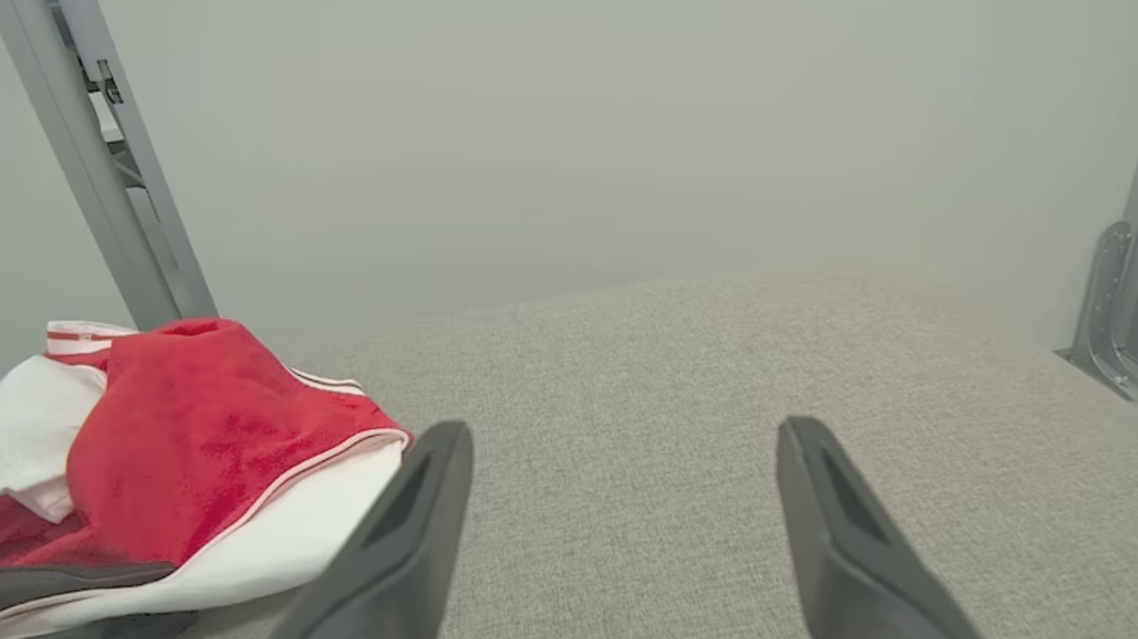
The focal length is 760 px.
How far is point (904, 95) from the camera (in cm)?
70.8
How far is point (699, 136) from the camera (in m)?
0.699
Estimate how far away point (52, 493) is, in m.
0.254
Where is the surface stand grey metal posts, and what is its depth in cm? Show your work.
Pixel: (51, 71)
Opposite edges: (11, 55), (105, 18)
Size in pixels = sqrt((105 - 11)**2 + (55 - 18)**2) = 101 px
Physical size ~ 7.8 cm
Depth = focal length * physical size / size in pixels = 760 * 7.8 / 101 = 58.7 cm
